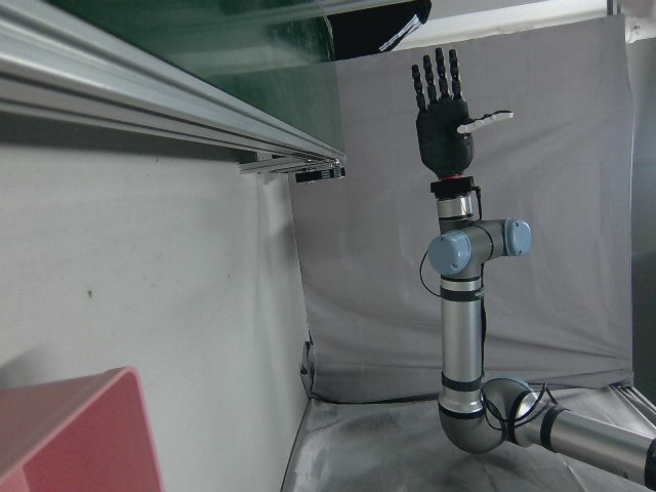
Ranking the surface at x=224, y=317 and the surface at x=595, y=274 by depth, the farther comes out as the surface at x=595, y=274.
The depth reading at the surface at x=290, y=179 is 139.0 centimeters.
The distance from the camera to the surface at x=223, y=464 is 70.7 centimeters.
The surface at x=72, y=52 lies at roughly 13.6 centimeters from the camera.
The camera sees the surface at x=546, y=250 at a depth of 133.1 centimeters.
